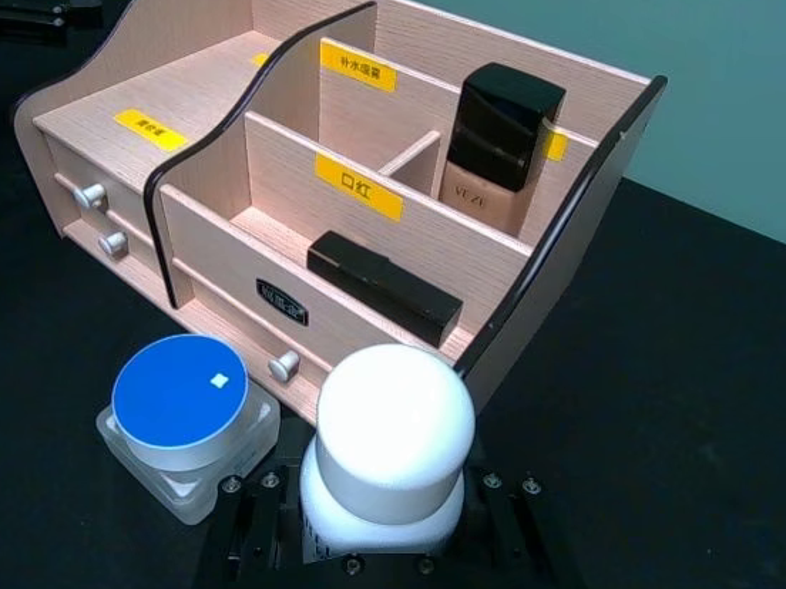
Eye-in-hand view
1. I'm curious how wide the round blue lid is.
53 mm
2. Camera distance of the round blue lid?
226 mm
